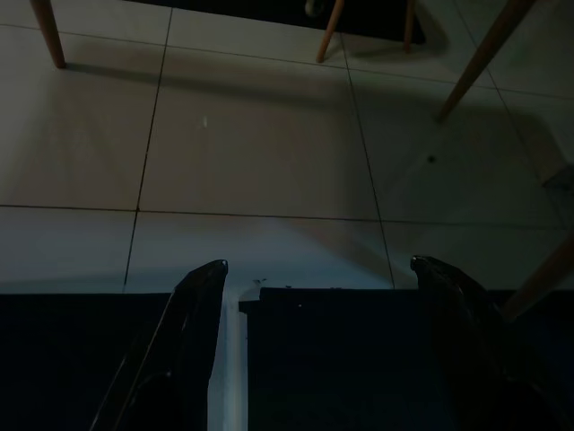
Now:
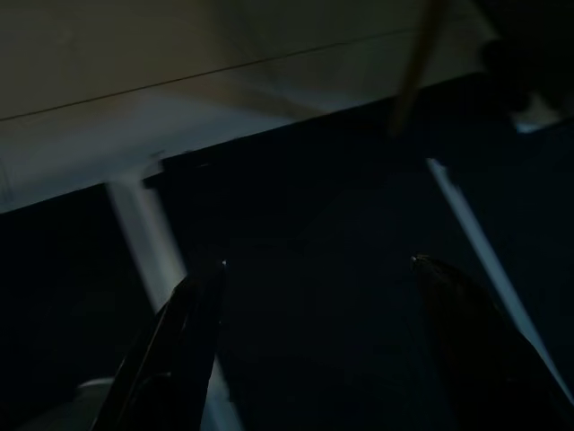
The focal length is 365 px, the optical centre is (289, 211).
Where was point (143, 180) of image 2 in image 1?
[239, 303]
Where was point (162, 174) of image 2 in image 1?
[258, 302]
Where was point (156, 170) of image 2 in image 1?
[256, 296]
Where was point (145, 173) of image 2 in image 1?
[244, 296]
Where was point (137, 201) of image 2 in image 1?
[229, 321]
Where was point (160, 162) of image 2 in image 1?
[261, 289]
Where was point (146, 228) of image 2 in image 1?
[229, 354]
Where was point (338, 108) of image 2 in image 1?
hidden
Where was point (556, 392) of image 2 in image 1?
on the gripper
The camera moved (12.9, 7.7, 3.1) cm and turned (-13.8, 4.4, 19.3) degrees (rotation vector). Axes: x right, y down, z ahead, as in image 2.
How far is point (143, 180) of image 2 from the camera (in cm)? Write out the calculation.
Same point in image 1: (239, 303)
Lens distortion: small
Without the rotation = (239, 303) rotated by (13.8, -4.4, -19.3) degrees = (231, 231)
Disparity in x = 231 - 143 = 88 px
Pixels from centre = 231 - 289 = -58 px
Depth = (focal length × move right - pixels from centre × move ahead) / disparity = (365 × 12.9 - (-58) × 3.1) / 88 = (4708.5 - (-179.8)) / 88 = 4888.3 / 88 = 55.5 cm
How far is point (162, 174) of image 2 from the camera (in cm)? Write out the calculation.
Same point in image 1: (258, 302)
Lens distortion: small
Without the rotation = (258, 302) rotated by (13.8, -4.4, -19.3) degrees = (248, 224)
Disparity in x = 248 - 162 = 86 px
Pixels from centre = 248 - 289 = -41 px
Depth = (focal length × move right - pixels from centre × move ahead) / disparity = (365 × 12.9 - (-41) × 3.1) / 86 = (4708.5 - (-127.1)) / 86 = 4835.6 / 86 = 56.2 cm
